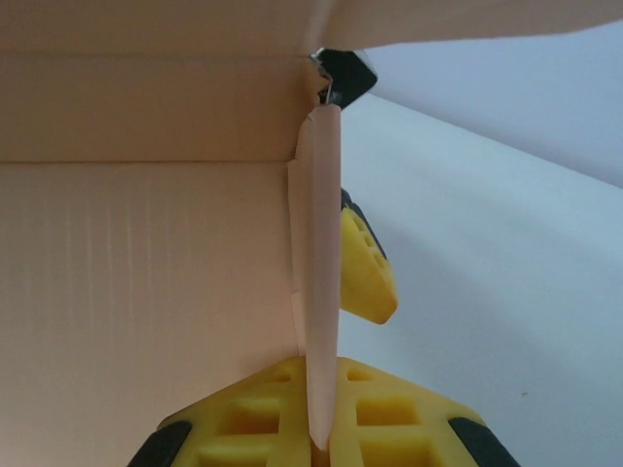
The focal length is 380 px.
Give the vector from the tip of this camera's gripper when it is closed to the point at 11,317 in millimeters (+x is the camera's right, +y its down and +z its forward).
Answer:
(-96, -9, 24)

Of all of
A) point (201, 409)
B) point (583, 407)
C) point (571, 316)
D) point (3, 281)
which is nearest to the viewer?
point (201, 409)

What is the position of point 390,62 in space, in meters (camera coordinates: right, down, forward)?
(0.135, -0.298, 0.663)

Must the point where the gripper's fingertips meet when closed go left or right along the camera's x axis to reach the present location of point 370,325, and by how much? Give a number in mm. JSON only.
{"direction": "right", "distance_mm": 51}

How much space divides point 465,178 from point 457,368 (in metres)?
0.275

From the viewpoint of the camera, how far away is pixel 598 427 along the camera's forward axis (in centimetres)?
26.6

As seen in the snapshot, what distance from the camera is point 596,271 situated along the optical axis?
366 mm

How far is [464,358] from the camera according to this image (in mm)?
314

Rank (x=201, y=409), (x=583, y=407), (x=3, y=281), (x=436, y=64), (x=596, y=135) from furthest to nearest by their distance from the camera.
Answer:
1. (x=436, y=64)
2. (x=596, y=135)
3. (x=583, y=407)
4. (x=3, y=281)
5. (x=201, y=409)

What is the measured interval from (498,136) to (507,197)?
0.493 ft

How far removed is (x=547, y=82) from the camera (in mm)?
479

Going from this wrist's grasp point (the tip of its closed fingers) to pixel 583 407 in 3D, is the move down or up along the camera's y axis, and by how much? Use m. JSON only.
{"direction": "down", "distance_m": 0.093}

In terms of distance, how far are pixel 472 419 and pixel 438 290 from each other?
0.320 m

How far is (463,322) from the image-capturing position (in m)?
0.340

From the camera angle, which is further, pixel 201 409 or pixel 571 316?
pixel 571 316

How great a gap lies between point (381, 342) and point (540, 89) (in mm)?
401

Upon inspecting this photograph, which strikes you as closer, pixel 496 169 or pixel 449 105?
pixel 496 169

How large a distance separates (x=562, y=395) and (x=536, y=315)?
0.072m

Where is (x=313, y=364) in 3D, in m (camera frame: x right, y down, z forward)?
(0.000, 0.022, 0.065)

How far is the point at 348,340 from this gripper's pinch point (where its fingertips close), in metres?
0.253

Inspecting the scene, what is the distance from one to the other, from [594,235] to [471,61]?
0.299m

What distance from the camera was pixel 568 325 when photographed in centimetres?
32.7

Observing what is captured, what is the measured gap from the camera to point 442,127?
60.3 centimetres

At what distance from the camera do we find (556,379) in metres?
0.294

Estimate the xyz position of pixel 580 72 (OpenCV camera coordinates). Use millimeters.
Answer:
(317, -191, 447)

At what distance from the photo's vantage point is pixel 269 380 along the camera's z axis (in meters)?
0.078

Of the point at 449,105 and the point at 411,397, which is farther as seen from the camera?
the point at 449,105
